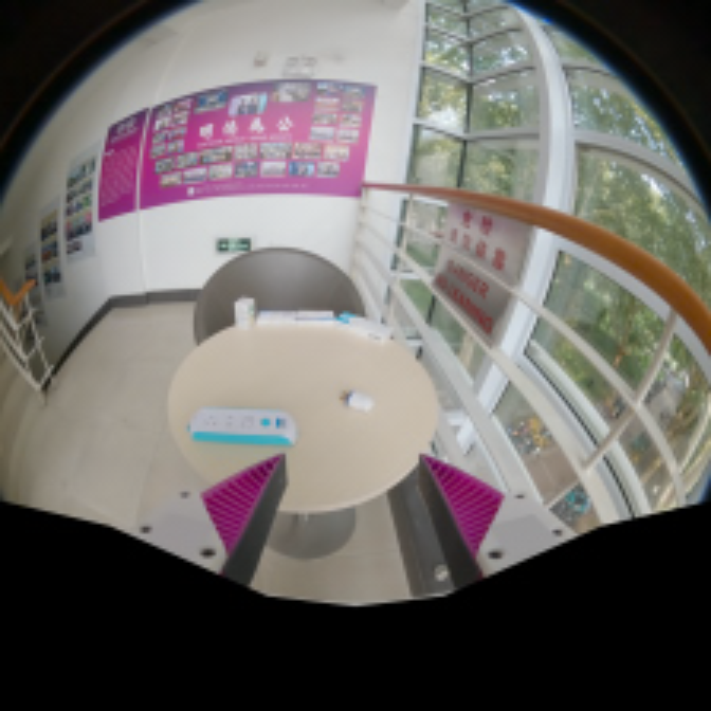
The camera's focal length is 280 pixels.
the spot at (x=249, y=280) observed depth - 1.26 meters
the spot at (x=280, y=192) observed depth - 2.06 meters
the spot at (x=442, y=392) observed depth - 2.83 meters
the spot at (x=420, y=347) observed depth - 3.42 meters
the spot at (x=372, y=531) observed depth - 1.01 meters
